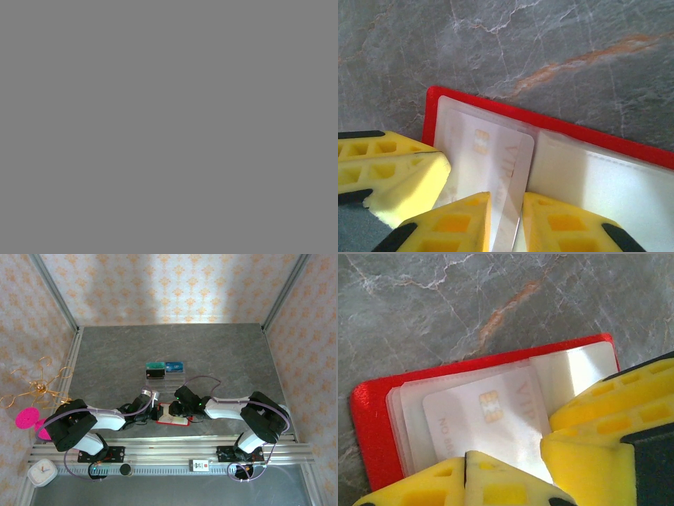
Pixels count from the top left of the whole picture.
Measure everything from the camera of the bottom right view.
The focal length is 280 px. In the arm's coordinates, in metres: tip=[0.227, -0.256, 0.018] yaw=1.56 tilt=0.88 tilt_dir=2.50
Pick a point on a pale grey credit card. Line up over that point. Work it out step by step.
Pale grey credit card: pixel (477, 422)
Going straight down, the gripper lands at: (453, 465)
Offset right in the picture: about 0.010 m
Offset up in the picture: about 0.016 m
Picture right, in the arm's axes = (cos(yaw), sin(yaw)) = (cos(1.56), sin(1.56)) = (0.011, 1.000)
Picture up, in the arm's axes = (-sin(yaw), cos(yaw)) = (-1.000, 0.011)
Move = offset right * picture right + offset up * picture up = 0.010 * (0.011, 1.000) + 0.016 * (-1.000, 0.011) = (-0.016, 0.010) m
New position = tip + move = (0.227, -0.256) + (-0.016, 0.010) = (0.211, -0.246) m
Length of the move = sqrt((-0.016)^2 + 0.010^2) = 0.019 m
Lined up to begin with (within 0.02 m)? 0.019 < 0.02, so yes
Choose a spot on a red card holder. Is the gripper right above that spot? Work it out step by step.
Red card holder: pixel (375, 430)
Going straight down, the gripper lands at: (453, 465)
Offset right in the picture: about -0.030 m
Offset up in the picture: about 0.014 m
Picture right, in the arm's axes = (cos(yaw), sin(yaw)) = (cos(1.56), sin(1.56)) = (0.011, 1.000)
Picture up, in the arm's axes = (-sin(yaw), cos(yaw)) = (-1.000, 0.011)
Move = offset right * picture right + offset up * picture up = -0.030 * (0.011, 1.000) + 0.014 * (-1.000, 0.011) = (-0.014, -0.030) m
New position = tip + move = (0.227, -0.256) + (-0.014, -0.030) = (0.213, -0.286) m
Length of the move = sqrt((-0.014)^2 + (-0.030)^2) = 0.033 m
Lined up (within 0.02 m)? 0.033 >= 0.02, so no
